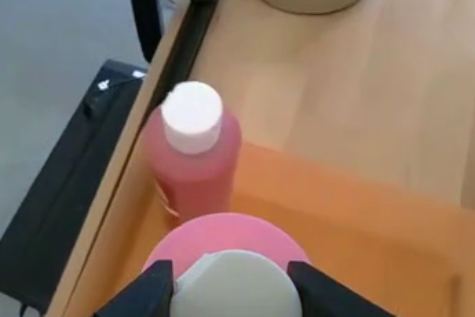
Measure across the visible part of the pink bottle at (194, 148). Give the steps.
Physical size ≈ 4.8 cm
Endpoints: (149, 160), (241, 137)
Apparent size = sqrt((241 - 149)^2 + (160 - 137)^2) = 95 px
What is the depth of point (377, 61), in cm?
39.3
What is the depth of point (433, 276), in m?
0.332
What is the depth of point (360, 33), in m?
0.403
